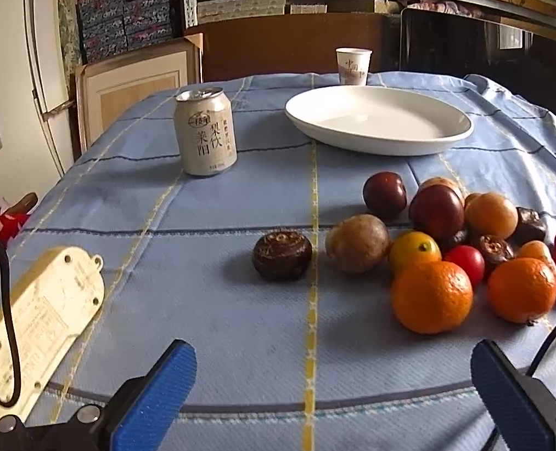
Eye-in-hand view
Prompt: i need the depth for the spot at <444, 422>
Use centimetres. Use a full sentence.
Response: The range from the camera to the spot at <444, 422> is 12.1 cm.

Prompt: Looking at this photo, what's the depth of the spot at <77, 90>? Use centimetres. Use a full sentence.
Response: From the viewpoint of this photo, the spot at <77, 90> is 134.8 cm away.

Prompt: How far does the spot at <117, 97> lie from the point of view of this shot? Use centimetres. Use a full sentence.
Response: The distance between the lens and the spot at <117, 97> is 137.5 cm.

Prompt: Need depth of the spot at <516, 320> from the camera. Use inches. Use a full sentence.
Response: The camera is separated from the spot at <516, 320> by 6.3 in.

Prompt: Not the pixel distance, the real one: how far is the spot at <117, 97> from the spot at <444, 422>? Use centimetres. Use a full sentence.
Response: The segment joining the spot at <117, 97> and the spot at <444, 422> has a length of 165.7 cm.

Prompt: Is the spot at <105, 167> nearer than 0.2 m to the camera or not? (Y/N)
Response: N.

